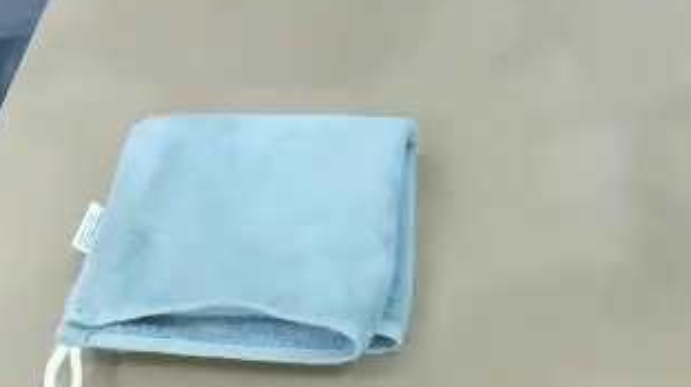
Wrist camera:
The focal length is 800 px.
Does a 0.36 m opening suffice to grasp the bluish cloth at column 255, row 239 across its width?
Yes.

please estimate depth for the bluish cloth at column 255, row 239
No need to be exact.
Roughly 0.47 m.

